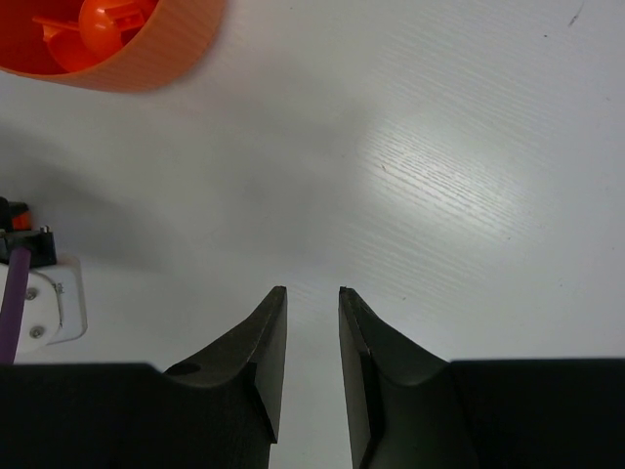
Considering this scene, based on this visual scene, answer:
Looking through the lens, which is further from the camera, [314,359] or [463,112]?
[314,359]

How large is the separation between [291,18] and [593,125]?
0.218m

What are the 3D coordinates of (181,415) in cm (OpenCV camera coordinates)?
(-1.5, 2.0, 4.3)

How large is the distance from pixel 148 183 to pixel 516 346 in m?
0.315

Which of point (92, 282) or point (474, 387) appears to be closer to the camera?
point (474, 387)

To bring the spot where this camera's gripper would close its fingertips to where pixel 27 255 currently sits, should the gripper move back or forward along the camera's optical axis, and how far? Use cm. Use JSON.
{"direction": "forward", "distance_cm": 2.1}

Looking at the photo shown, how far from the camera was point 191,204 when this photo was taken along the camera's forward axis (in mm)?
296

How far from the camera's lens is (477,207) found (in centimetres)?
27.9

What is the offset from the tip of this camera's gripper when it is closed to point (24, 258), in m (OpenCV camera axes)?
(-0.128, -0.013, 0.020)

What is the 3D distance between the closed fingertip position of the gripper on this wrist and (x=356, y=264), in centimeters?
15.1

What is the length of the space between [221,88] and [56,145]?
139 millimetres

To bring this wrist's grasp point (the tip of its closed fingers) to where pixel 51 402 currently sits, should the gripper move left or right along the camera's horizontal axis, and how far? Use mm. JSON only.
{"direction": "left", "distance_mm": 20}

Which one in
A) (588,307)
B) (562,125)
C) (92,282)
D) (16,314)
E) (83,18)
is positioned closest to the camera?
(16,314)

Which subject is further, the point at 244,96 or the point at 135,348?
the point at 135,348

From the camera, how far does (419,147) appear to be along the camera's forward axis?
272 mm

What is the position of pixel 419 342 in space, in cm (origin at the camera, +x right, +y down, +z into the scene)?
(8.0, 8.3, 30.9)

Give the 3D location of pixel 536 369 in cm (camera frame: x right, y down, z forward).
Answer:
(1.9, 1.2, 3.4)

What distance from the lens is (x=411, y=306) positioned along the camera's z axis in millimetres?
302

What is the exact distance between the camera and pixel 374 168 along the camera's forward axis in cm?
27.8

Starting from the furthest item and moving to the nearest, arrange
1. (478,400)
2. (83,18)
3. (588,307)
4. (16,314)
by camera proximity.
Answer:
(588,307), (83,18), (16,314), (478,400)

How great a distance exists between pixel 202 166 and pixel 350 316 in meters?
0.216

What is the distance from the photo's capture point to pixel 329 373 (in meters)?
0.323

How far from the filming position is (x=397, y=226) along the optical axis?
0.287m

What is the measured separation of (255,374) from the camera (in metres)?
0.072

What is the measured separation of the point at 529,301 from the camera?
0.294 meters

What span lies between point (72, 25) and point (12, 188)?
16.4 cm

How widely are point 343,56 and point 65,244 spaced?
26.5 centimetres
